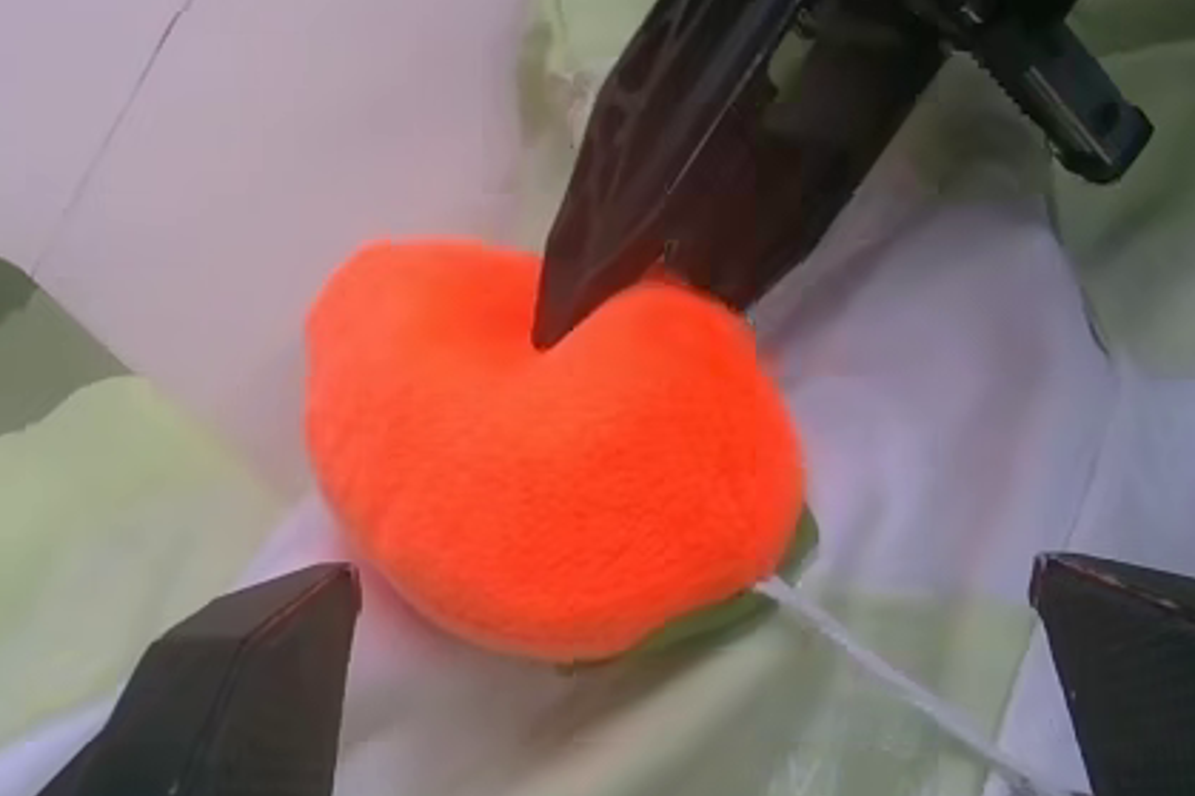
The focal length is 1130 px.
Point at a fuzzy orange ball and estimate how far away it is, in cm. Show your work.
Pixel: (568, 497)
Endpoints: (307, 411), (802, 510)
Size in the image = √((802 − 307)² + (510 − 411)²) = 505 px
Actual size ≈ 7.5 cm
Depth = focal length × actual size / size in the image = 1130 × 7.5 / 505 = 16.8 cm
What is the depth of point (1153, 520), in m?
0.18
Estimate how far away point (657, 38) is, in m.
0.17
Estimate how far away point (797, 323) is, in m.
0.20
